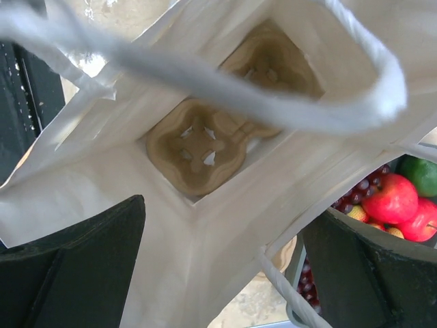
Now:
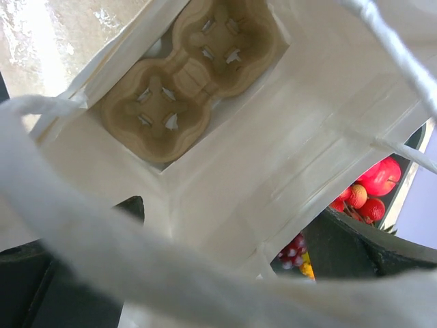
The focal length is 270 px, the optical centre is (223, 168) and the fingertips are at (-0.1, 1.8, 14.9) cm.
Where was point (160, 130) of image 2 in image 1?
[198, 165]
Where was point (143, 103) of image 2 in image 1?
[185, 139]
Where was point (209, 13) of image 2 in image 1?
[250, 62]
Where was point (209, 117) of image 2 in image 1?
[245, 155]
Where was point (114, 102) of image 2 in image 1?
[159, 134]
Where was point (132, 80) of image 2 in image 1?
[176, 116]
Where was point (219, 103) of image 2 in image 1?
[255, 144]
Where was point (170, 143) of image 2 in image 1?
[205, 178]
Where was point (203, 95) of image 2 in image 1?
[240, 134]
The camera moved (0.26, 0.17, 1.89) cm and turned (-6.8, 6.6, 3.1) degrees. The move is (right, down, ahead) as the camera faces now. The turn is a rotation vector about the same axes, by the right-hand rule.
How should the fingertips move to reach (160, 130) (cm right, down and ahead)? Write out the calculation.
Match in image 1: (198, 165)
Lens distortion: small
With the camera's turn undone = (198, 165) rotated by (6.8, -6.6, -3.1) degrees = (165, 135)
Shift in x = 165 - 160 = 5 px, too small to triangulate
Depth by eye ~ 32.8 cm
Right of the camera = (x - centre x) * depth / focal length = (160 - 223) * 32.8 / 270 = -7.7 cm
Down from the camera = (y - centre y) * depth / focal length = (130 - 168) * 32.8 / 270 = -4.6 cm
Offset = (right, down, depth) - fingertips = (-7.7, -4.6, 32.8) - (-0.1, 1.8, 14.9) = (-7.6, -6.4, 17.9) cm
Would closing now pinch that exact spot? no
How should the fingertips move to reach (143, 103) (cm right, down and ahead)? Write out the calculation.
Match in image 1: (185, 139)
Lens distortion: small
With the camera's turn undone = (185, 139) rotated by (6.8, -6.6, -3.1) degrees = (149, 108)
Shift in x = 149 - 143 = 6 px, too small to triangulate
Depth by eye ~ 31.3 cm
Right of the camera = (x - centre x) * depth / focal length = (143 - 223) * 31.3 / 270 = -9.3 cm
Down from the camera = (y - centre y) * depth / focal length = (103 - 168) * 31.3 / 270 = -7.5 cm
Offset = (right, down, depth) - fingertips = (-9.3, -7.5, 31.3) - (-0.1, 1.8, 14.9) = (-9.2, -9.3, 16.4) cm
Would closing now pinch that exact spot? no
